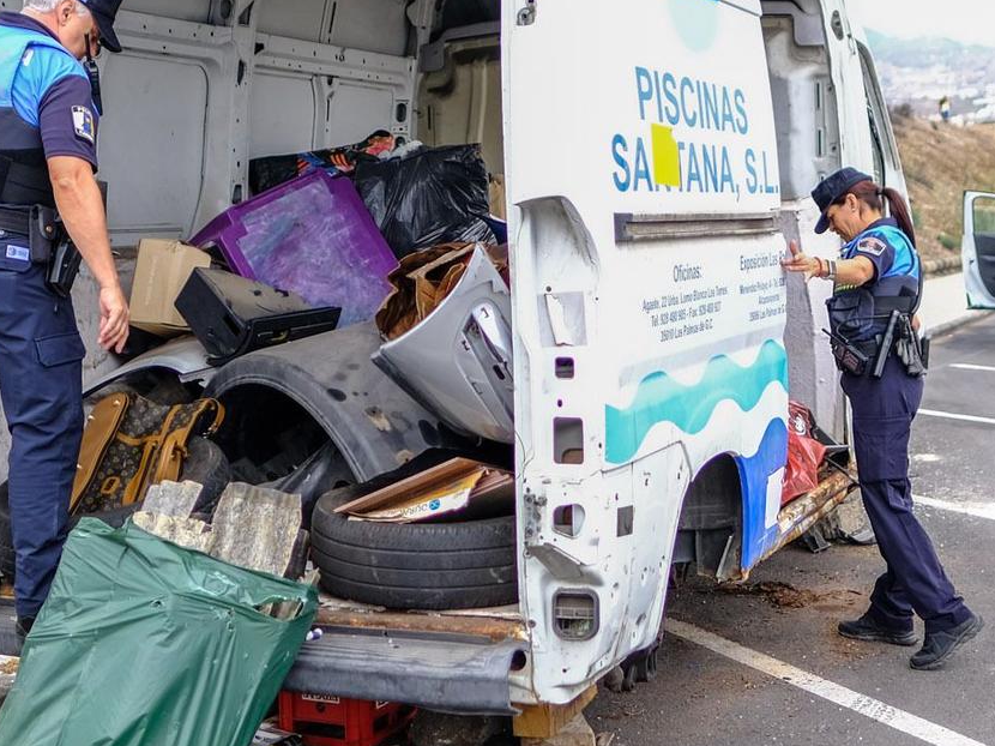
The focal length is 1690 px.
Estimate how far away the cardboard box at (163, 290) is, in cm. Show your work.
Edge pixels: (179, 241), (147, 333)
Actual size: about 33.3 cm
Size in the image = sqrt((179 - 147)^2 + (333 - 241)^2) = 97 px
Distance = focal length * actual size / size in the image = 1690 * 33.3 / 97 = 580.2 cm
